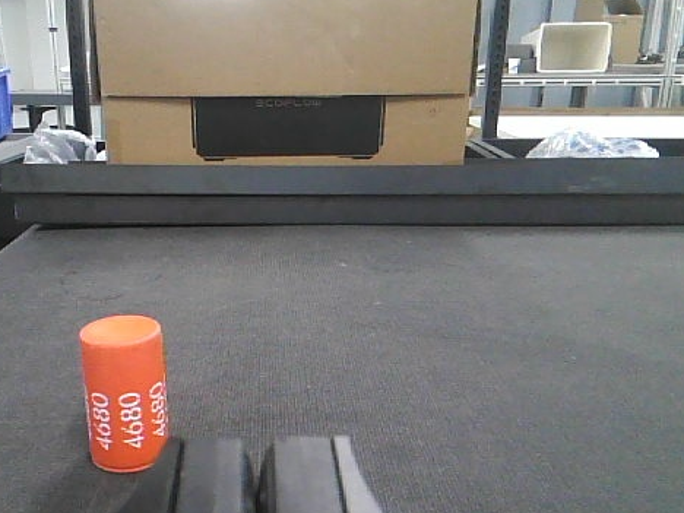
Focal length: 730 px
If this photo were mirrored side-to-side, on which side of centre would the orange cylinder @ 122,347 be: left or right?
A. left
B. right
B

Does the plastic bag @ 567,143 come before or after the image centre in a right-to-left scan?
A. after
B. before
B

